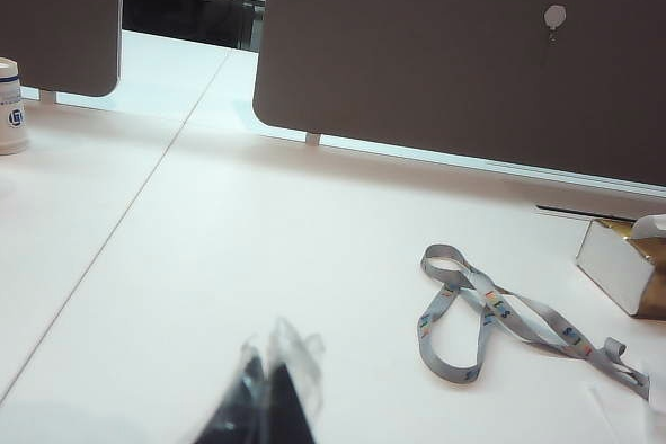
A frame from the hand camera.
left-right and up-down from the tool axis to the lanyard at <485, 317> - right: 15 cm / down: 25 cm
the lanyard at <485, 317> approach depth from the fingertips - 27 cm
